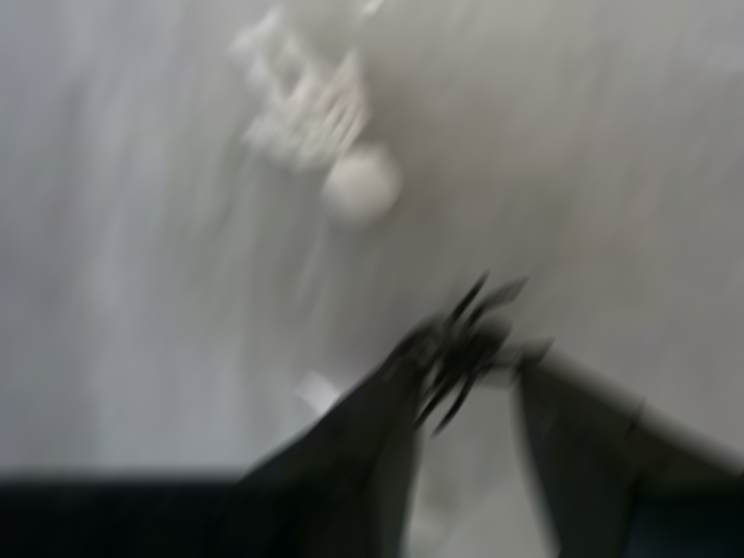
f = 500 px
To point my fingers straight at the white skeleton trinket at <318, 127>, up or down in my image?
Up
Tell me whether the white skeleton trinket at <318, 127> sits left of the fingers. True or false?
True
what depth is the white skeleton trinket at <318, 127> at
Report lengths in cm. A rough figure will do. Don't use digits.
Eight centimetres
